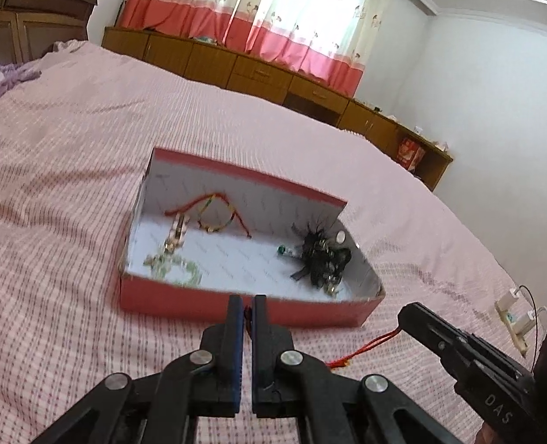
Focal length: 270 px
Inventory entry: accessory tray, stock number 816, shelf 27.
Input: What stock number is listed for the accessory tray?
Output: Stock number 816
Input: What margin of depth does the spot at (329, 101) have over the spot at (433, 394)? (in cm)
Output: approx. 206 centimetres
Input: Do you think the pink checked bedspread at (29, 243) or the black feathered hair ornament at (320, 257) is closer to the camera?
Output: the pink checked bedspread
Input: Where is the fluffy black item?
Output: It is inside the open tray on the bed, toward the right end.
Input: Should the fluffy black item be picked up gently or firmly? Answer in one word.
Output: Gently
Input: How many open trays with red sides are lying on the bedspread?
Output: Just one
